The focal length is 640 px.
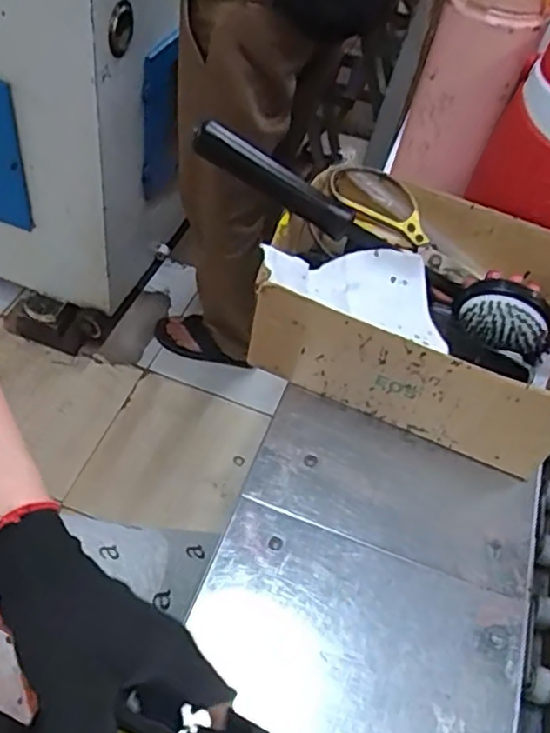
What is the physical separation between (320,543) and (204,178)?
802 millimetres

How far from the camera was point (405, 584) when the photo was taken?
0.477 metres

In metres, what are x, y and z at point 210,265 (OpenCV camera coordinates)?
(-0.144, -0.218, 1.415)

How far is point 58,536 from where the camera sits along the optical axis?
290mm

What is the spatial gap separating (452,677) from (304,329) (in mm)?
278

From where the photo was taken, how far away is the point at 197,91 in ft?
3.416

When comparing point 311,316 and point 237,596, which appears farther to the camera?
point 311,316

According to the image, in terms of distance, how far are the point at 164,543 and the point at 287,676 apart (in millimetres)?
155

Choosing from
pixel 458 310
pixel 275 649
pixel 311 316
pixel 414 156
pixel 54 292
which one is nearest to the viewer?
pixel 275 649

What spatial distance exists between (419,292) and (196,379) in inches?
37.62

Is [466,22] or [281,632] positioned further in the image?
[466,22]

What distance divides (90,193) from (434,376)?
934 millimetres

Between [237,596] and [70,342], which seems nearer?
[237,596]

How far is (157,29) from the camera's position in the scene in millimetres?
1169

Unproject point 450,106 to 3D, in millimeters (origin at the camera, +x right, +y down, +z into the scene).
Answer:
(162, -242, 635)

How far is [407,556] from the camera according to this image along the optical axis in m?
0.491

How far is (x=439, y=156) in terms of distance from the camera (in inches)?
27.27

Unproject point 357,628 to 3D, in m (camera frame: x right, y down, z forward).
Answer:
(0.058, 0.187, 0.453)

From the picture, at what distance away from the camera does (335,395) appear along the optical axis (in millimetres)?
576

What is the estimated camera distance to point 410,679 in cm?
43.4

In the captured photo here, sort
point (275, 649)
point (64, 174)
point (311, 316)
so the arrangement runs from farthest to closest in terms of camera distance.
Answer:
point (64, 174) > point (311, 316) > point (275, 649)

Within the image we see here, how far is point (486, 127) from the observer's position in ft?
2.156

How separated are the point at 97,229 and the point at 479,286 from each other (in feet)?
2.970
